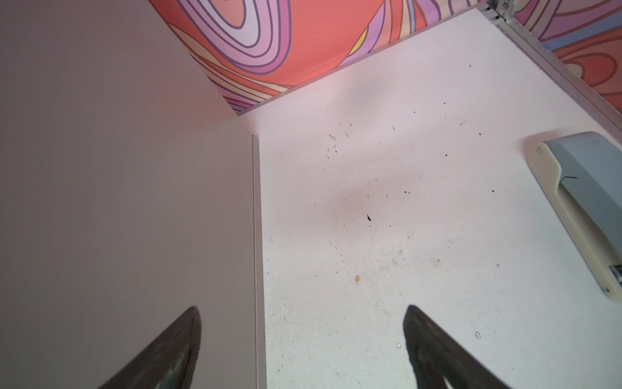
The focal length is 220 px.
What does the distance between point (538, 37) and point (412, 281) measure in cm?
46.4

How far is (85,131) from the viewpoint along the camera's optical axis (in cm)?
14.6

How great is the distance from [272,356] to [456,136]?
38.0cm

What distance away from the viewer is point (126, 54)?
0.194 m

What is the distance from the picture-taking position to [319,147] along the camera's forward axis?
0.396 metres

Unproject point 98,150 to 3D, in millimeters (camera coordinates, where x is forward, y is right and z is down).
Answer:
(151, -156, -30)

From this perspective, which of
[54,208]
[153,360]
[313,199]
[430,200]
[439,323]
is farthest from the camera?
[313,199]

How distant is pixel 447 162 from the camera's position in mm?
314

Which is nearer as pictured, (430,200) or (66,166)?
(66,166)

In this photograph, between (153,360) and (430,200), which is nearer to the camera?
(153,360)

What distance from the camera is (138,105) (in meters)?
0.194

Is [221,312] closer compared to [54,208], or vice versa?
[54,208]

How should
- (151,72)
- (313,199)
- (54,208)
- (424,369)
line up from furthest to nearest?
(313,199)
(151,72)
(54,208)
(424,369)

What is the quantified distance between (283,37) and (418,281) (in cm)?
46.1

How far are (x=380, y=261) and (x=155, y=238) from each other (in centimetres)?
25.2

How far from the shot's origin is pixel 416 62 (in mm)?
404

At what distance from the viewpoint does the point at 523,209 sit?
266 mm

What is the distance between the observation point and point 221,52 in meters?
0.436

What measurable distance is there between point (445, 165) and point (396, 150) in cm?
6.8

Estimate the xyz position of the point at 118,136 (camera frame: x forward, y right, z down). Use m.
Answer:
(0.168, -0.157, -0.045)

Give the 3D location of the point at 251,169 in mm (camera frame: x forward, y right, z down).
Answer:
(393, -109, -43)

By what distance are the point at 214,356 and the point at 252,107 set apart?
47.9 cm

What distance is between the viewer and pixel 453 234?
27.7 centimetres
